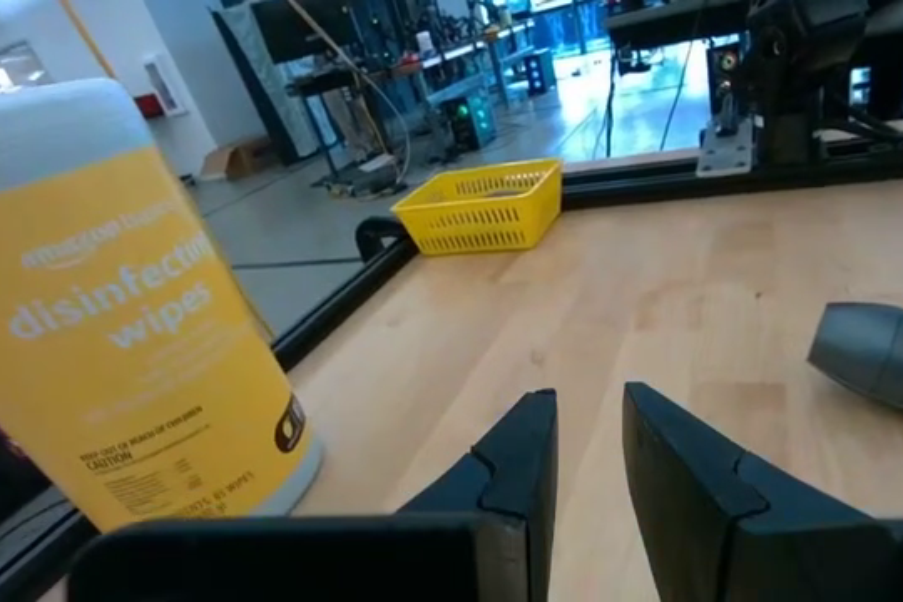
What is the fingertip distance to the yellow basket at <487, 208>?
40.4 centimeters
